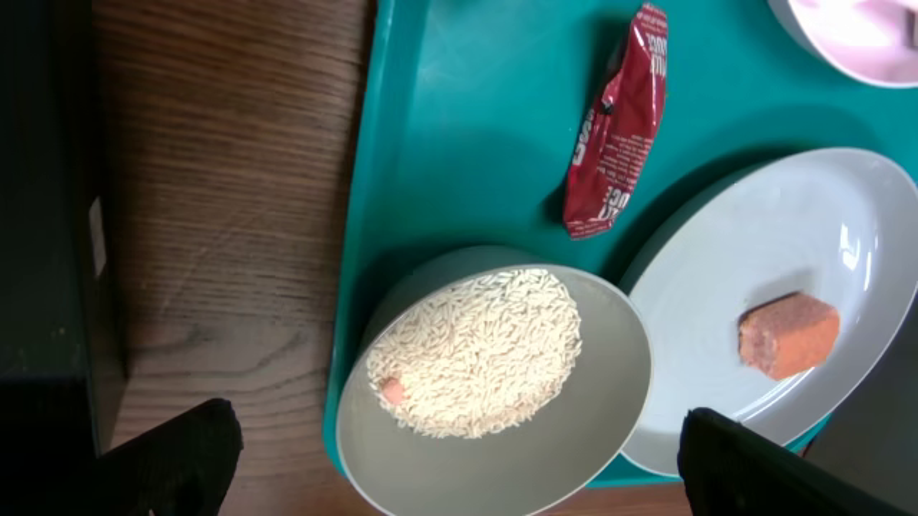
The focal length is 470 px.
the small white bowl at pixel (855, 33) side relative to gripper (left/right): right
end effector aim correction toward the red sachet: 5.9 cm right; 4.7 cm up
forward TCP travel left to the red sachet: 10.0 cm
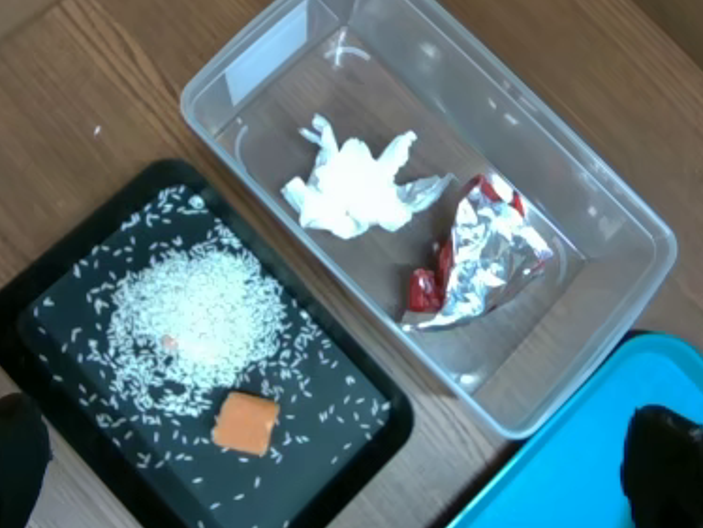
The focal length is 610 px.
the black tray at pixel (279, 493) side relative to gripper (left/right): left
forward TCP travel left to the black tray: 23.9 cm
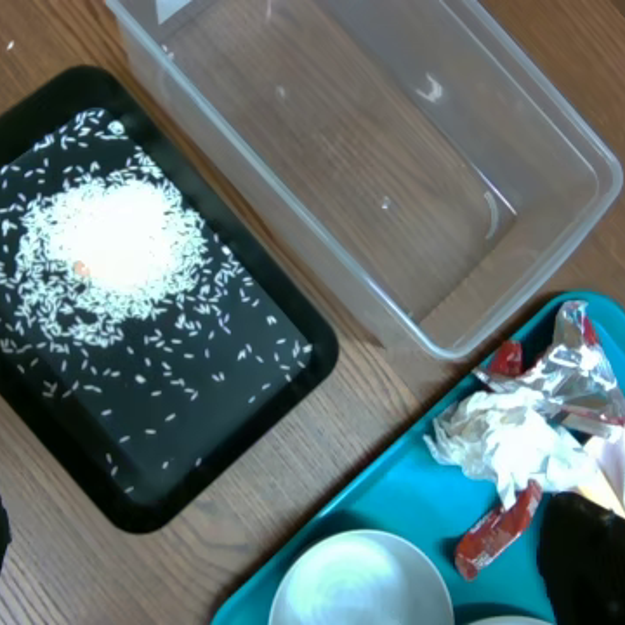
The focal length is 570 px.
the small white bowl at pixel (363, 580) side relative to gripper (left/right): right
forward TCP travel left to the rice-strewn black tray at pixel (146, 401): 25.4 cm
